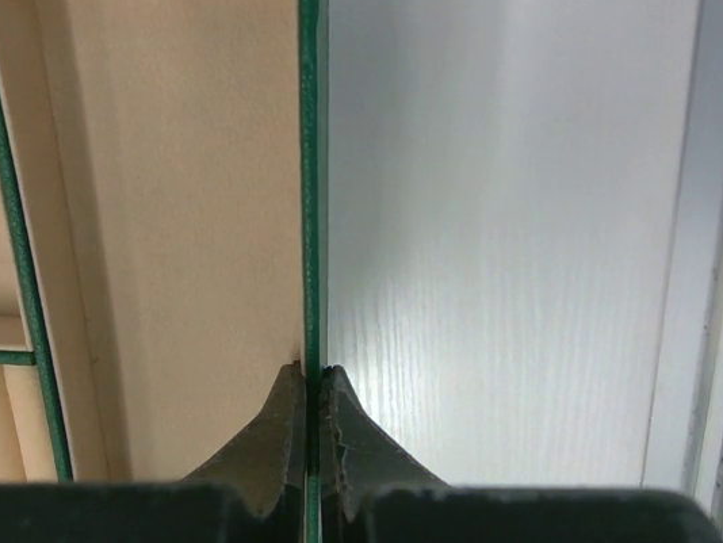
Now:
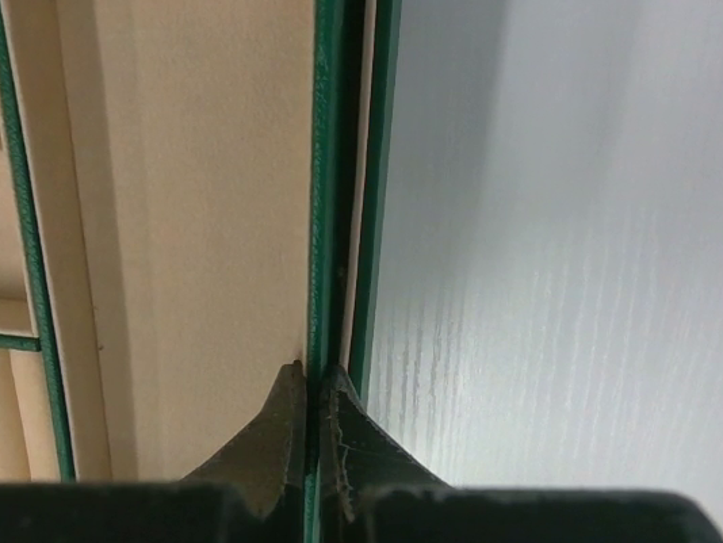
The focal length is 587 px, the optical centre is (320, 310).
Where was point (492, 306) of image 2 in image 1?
[418, 242]
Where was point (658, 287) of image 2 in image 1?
[540, 213]
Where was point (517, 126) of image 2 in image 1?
[419, 98]
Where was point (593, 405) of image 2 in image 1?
[507, 315]
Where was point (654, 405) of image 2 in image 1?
[553, 309]
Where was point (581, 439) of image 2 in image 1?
[502, 346]
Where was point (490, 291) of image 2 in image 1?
[415, 229]
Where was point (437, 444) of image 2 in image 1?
[389, 365]
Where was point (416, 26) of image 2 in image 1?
[335, 28]
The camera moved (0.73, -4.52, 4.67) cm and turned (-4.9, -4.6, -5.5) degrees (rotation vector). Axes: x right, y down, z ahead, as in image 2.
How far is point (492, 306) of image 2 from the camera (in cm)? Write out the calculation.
In image 1: (418, 242)
Lens distortion: small
With the camera's turn undone = (418, 242) rotated by (4.9, 4.6, 5.5) degrees = (478, 201)
Disparity in y = 201 − 306 = -105 px
Pixels from centre = 201 − 310 = -109 px
Depth = (focal length × move down − pixels from centre × move ahead) ÷ disparity = (587 × (-4.52) − (-109) × 4.67) ÷ (-105) = (-2653.24 − (-509.03)) ÷ (-105) = -2144.21 ÷ (-105) = 20.4 cm
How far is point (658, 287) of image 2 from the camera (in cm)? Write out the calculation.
In image 1: (540, 213)
Lens distortion: small
With the camera's turn undone = (540, 213) rotated by (4.9, 4.6, 5.5) degrees = (611, 181)
Disparity in y = 181 − 287 = -106 px
Pixels from centre = 181 − 310 = -129 px
Depth = (focal length × move down − pixels from centre × move ahead) ÷ disparity = (587 × (-4.52) − (-129) × 4.67) ÷ (-106) = (-2653.24 − (-602.43)) ÷ (-106) = -2050.81 ÷ (-106) = 19.3 cm
